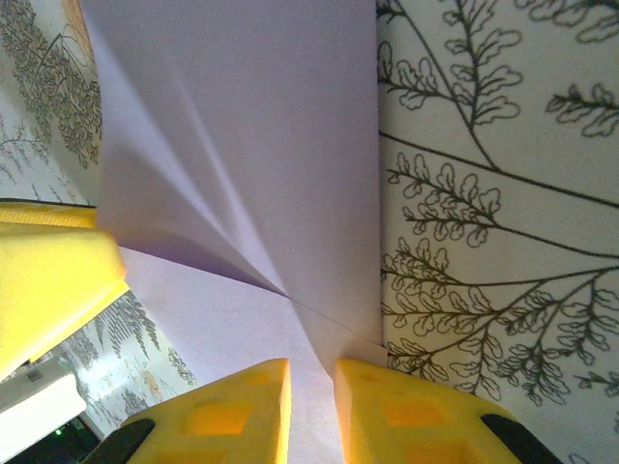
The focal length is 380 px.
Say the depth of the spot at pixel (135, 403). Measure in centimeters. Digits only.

22.5

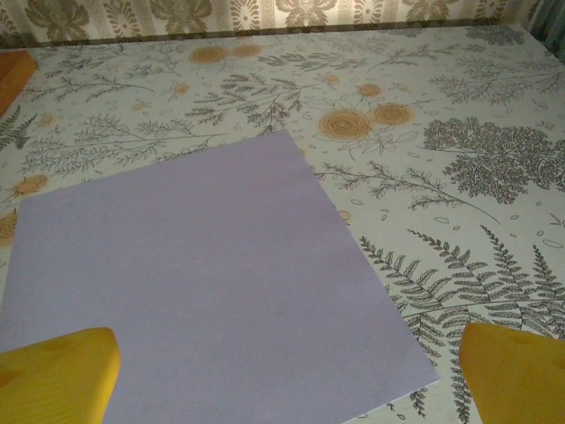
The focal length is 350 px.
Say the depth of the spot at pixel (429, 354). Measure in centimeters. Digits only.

15.9

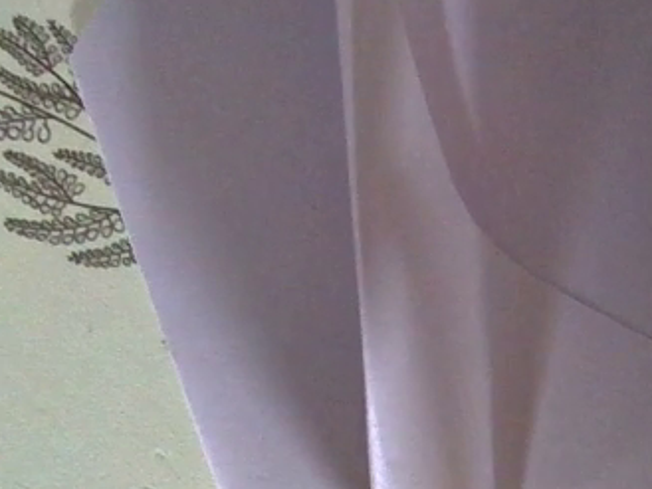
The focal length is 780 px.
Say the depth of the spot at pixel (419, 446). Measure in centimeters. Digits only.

9.8

